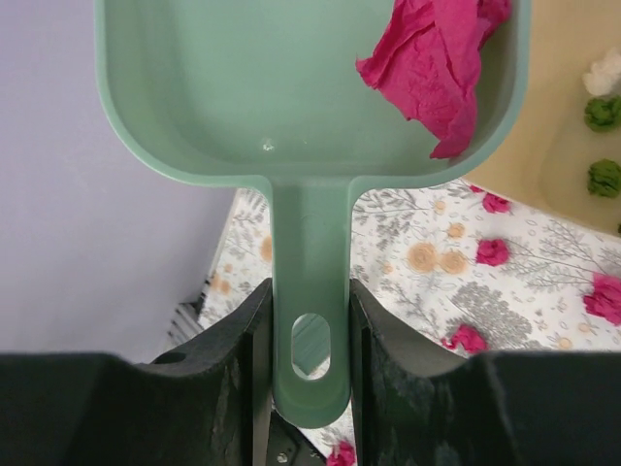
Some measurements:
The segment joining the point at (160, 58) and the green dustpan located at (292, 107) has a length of 5.3 centimeters.
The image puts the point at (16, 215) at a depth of 54.7 centimeters.
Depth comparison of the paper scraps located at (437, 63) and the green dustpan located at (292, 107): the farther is the green dustpan.
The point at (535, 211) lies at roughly 40.9 centimeters from the camera.
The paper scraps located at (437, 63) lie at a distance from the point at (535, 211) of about 34.9 centimeters.
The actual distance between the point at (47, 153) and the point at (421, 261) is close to 54.6 centimeters.
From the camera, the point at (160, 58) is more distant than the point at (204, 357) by 6.9 centimeters.
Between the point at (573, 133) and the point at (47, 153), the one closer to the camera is the point at (573, 133).
